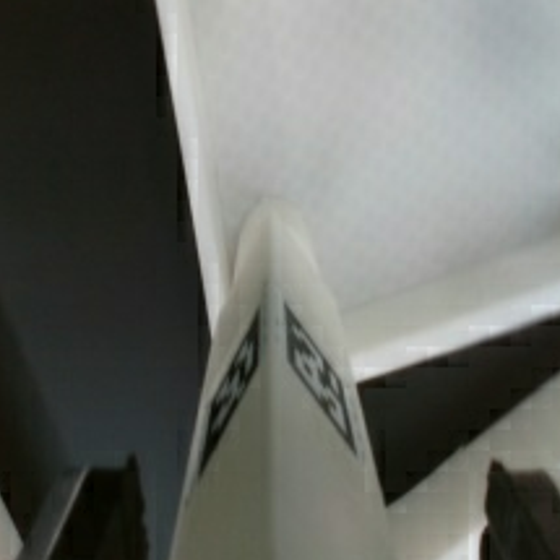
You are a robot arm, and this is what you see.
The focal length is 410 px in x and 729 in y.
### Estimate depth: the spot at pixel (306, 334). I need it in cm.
10.0 cm.

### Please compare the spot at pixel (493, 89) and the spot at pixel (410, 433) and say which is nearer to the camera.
The spot at pixel (493, 89).

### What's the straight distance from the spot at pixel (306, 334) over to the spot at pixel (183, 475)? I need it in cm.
12.1 cm.

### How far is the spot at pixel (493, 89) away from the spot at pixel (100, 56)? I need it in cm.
15.9 cm.

